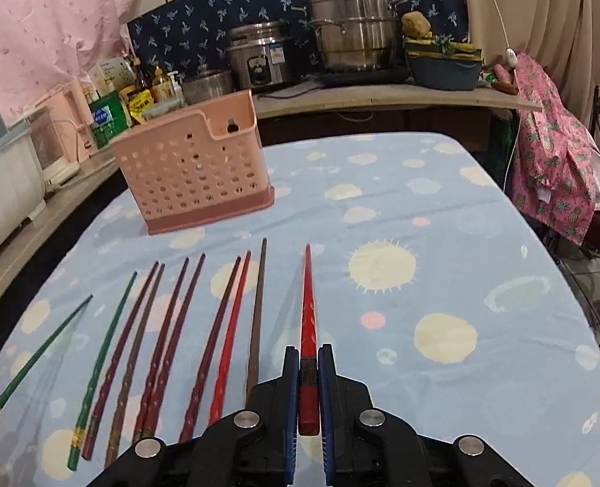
Operator: I need to know which is nearer the camera, the surface at [111, 295] or the surface at [127, 425]. Tell me briefly.
Robot: Closer: the surface at [127, 425]
Operator: How far into the scene is the surface at [309, 8], counting from the camera (centimetres)? Tell me briefly.
Robot: 81.4 centimetres.
Operator: Work out whether the surface at [71, 484] or the surface at [422, 193] is the more distant one. Tell me briefly.
Robot: The surface at [422, 193] is the more distant one.
